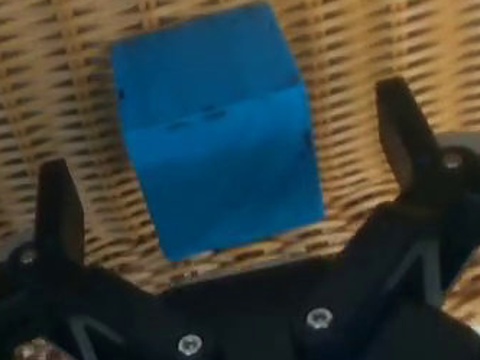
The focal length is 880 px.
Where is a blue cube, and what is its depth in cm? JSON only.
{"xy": [219, 129], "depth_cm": 24.2}
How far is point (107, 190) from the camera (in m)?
0.314
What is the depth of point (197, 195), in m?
0.255
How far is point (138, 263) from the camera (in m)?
0.328
